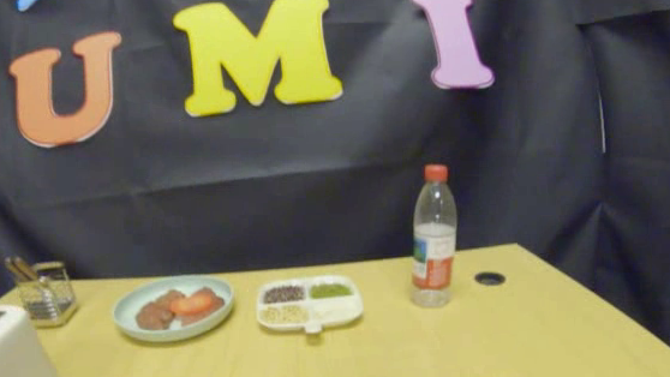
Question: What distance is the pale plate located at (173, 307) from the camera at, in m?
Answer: 0.554 meters

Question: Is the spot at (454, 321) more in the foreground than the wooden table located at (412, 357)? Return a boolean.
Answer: false

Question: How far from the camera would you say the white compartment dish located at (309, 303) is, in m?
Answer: 0.575 meters

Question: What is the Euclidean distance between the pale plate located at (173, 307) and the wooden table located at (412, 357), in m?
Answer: 0.380 meters

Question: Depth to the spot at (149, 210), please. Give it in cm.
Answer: 82.4 centimeters

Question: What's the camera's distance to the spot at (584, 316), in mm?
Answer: 469 millimeters

